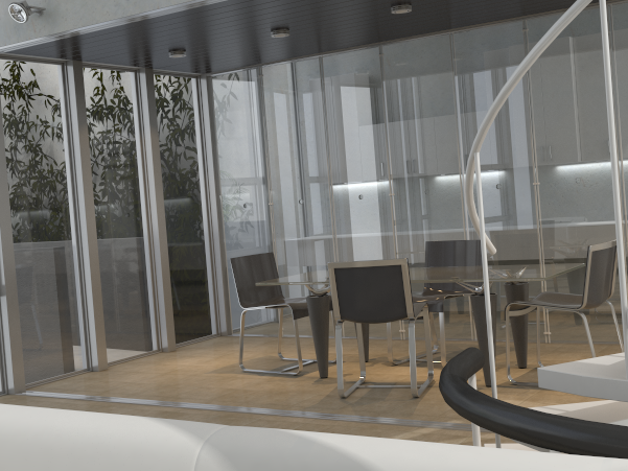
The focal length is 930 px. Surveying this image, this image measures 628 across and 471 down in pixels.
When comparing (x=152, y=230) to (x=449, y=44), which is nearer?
(x=449, y=44)

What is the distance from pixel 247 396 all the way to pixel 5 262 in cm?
225

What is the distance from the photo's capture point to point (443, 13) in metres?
7.14

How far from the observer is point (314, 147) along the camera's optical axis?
348 inches

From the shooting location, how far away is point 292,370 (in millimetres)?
7394

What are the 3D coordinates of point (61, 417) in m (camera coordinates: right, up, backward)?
(-0.83, -0.60, -3.03)

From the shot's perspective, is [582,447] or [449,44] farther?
[449,44]

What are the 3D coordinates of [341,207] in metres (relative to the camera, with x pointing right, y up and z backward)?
(0.25, 0.27, -8.73)

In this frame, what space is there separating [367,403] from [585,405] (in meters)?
3.01

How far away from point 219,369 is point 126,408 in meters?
1.37

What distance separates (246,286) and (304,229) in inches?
61.0

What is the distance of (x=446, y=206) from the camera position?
816 centimetres

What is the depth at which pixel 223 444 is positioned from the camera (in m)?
2.61

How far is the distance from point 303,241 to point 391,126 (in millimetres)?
1448

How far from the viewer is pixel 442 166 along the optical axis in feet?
26.7

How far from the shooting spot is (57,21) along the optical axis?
6.65 metres

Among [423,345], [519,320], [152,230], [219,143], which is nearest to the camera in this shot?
[519,320]

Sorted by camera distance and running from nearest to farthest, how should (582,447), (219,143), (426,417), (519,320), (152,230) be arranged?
(582,447) < (426,417) < (519,320) < (152,230) < (219,143)

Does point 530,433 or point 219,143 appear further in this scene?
point 219,143

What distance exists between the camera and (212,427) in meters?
2.73

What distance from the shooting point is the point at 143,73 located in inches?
341

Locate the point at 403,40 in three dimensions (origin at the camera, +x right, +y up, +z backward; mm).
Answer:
(795, 1734, -8220)

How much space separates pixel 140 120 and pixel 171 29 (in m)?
1.97
